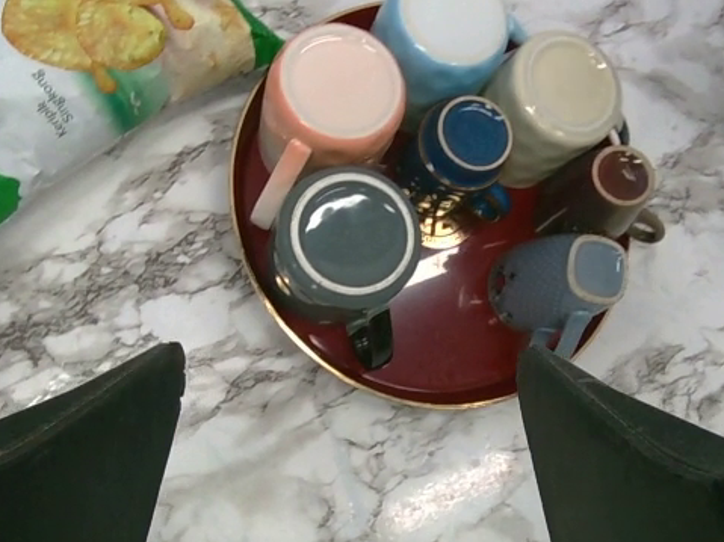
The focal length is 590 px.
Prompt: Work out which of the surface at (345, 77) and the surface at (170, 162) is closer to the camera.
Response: the surface at (345, 77)

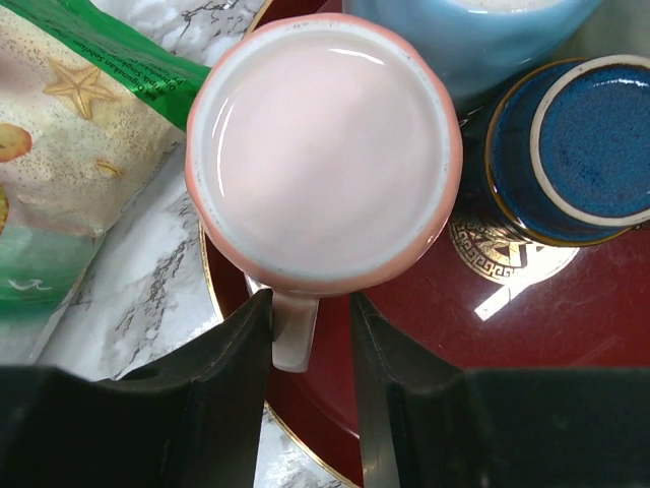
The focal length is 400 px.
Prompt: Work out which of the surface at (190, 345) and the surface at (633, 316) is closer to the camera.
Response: the surface at (190, 345)

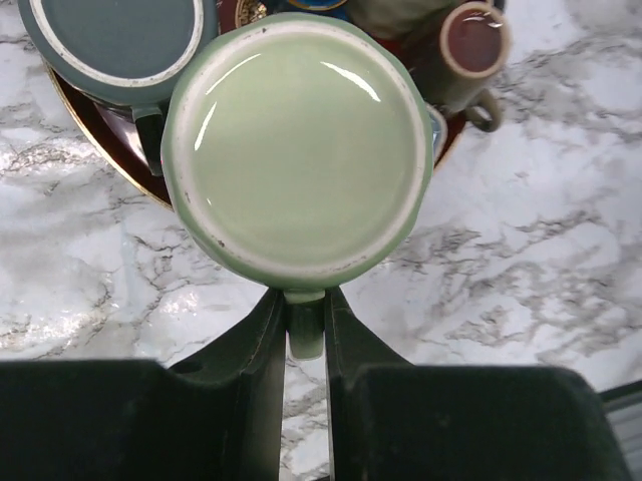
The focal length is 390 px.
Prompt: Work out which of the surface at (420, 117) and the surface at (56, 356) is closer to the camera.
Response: the surface at (420, 117)

